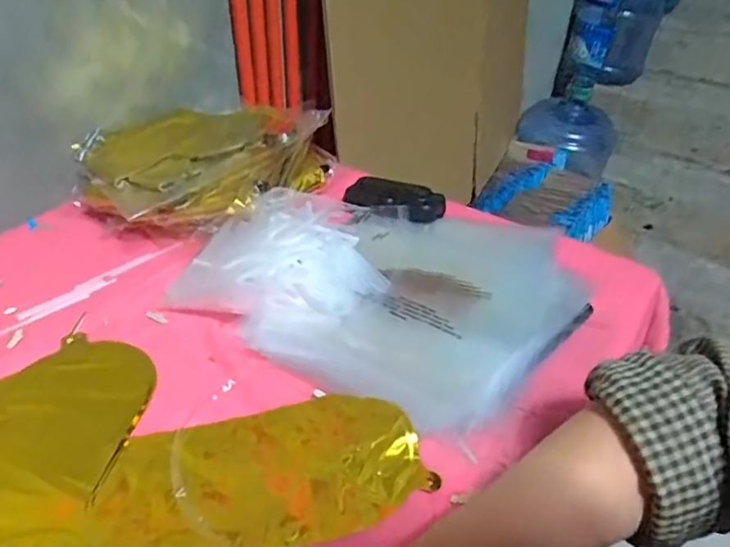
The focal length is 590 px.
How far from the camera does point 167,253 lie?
0.595 meters

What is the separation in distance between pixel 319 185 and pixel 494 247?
217mm

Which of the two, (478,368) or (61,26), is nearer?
(478,368)

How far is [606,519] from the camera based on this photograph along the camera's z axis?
1.010 ft

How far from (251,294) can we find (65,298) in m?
0.181

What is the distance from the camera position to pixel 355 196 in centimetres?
63.5

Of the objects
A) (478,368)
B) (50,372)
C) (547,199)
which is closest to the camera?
(478,368)

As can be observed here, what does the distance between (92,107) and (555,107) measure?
0.946 metres

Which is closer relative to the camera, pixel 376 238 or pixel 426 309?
pixel 426 309

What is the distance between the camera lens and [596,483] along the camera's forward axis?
0.307 metres

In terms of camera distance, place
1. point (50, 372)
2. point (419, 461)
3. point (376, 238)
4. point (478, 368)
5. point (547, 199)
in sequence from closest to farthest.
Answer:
1. point (419, 461)
2. point (478, 368)
3. point (50, 372)
4. point (376, 238)
5. point (547, 199)

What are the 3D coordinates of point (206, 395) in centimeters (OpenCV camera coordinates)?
(-12.4, 9.5, 45.9)

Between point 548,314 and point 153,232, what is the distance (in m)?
0.401

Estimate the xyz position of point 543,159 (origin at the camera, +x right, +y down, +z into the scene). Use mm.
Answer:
(429, -274, 1413)

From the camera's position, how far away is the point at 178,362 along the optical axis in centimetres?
48.9

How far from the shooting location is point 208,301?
521mm

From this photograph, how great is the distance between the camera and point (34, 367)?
0.482m

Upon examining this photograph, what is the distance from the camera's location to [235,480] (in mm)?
393

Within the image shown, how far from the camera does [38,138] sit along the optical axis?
2.068 ft

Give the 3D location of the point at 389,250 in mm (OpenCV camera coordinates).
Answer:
(24, -22, 565)

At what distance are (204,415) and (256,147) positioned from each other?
1.021 ft

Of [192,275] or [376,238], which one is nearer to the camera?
[192,275]

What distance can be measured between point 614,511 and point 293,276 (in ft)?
0.995
